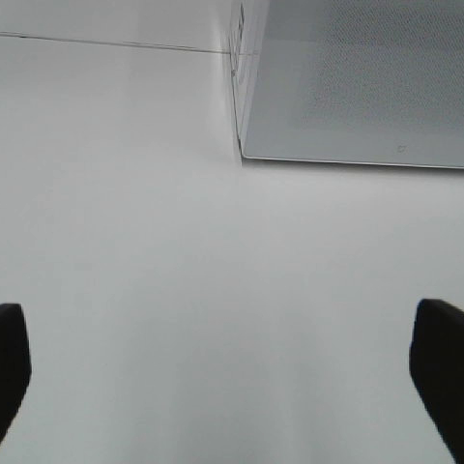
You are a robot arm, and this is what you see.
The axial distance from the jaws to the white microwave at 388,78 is 367 mm.
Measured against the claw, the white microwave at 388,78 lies right.
